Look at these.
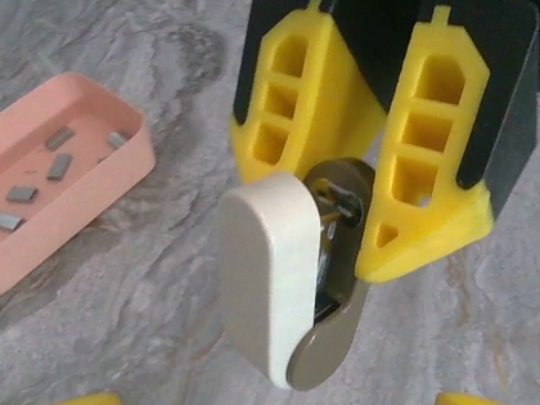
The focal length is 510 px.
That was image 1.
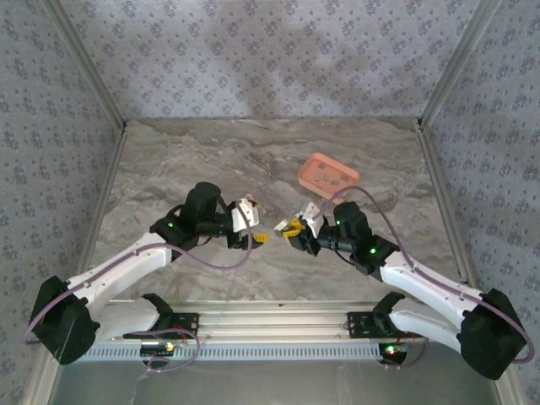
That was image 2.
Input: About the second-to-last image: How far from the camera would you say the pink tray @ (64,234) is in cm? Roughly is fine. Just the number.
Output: 37
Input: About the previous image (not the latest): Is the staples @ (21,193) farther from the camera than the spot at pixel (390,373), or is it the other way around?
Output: staples @ (21,193)
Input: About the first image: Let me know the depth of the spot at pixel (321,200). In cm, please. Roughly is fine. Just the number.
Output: 14
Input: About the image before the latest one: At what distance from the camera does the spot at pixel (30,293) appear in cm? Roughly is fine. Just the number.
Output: 36
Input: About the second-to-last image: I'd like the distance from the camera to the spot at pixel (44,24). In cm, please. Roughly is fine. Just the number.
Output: 60
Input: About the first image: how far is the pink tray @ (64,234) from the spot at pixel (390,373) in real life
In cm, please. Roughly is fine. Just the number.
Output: 25
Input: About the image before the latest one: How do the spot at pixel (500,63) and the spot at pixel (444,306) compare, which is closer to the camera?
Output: spot at pixel (500,63)
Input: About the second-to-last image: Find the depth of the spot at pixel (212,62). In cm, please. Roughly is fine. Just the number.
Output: 49
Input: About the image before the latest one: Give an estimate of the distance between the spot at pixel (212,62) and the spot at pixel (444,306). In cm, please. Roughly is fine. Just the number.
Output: 32
